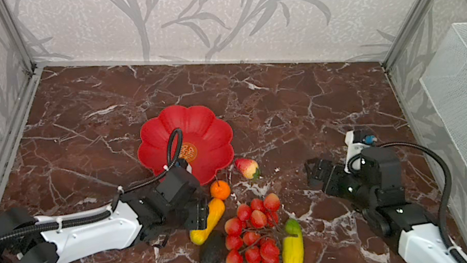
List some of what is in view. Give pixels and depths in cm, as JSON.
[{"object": "red fake peach", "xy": [249, 168], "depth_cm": 94.9}]
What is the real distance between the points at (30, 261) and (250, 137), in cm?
71.9
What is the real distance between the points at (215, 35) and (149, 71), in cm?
24.0
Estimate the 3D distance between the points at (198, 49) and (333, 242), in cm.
68.4
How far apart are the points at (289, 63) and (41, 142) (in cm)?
79.9
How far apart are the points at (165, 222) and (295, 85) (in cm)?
68.4
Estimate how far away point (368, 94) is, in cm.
117.1
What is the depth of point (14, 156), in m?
1.027
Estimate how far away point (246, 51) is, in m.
1.245
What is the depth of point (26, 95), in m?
1.189
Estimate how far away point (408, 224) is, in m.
0.591
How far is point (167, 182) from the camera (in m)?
0.693
